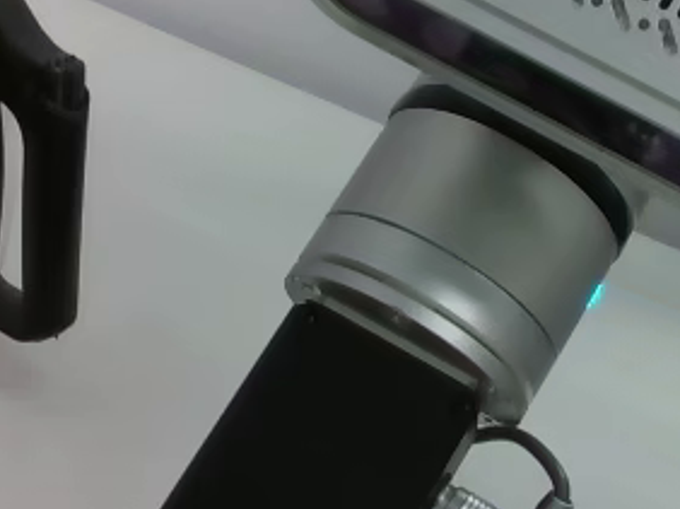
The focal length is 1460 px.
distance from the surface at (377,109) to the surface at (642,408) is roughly 29.9 centimetres
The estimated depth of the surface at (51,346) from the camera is 50.8 centimetres.
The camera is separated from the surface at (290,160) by 74.0 centimetres.
